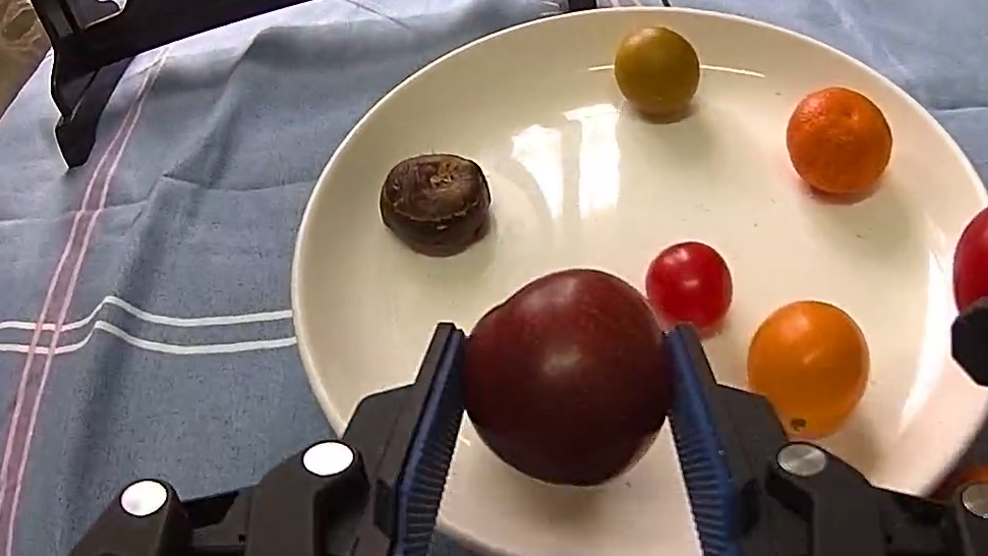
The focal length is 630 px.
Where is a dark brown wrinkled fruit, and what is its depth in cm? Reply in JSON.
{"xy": [432, 200], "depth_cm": 22.7}
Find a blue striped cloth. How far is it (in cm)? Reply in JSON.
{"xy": [94, 328], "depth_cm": 20.0}
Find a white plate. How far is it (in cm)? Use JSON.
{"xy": [591, 185], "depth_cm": 25.8}
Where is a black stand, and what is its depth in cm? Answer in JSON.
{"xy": [94, 39], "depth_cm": 33.5}
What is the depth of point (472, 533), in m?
0.14
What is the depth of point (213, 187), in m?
0.28
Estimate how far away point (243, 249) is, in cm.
25.2
